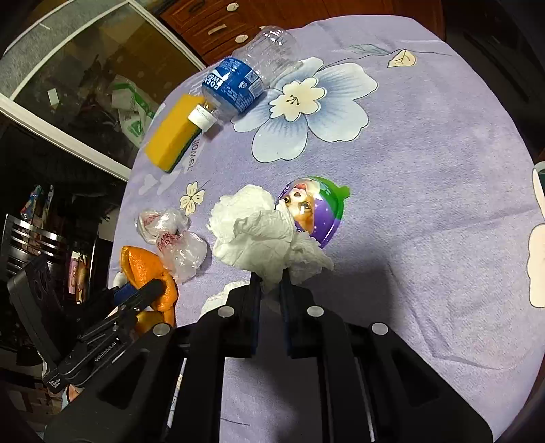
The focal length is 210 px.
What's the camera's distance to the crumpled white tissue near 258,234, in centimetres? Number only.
9.8
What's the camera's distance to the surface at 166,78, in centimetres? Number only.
106.8
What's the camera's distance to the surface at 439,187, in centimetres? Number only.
11.0
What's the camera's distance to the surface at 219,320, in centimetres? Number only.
7.0
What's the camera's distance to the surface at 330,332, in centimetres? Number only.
6.4
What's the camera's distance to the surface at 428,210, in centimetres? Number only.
11.2
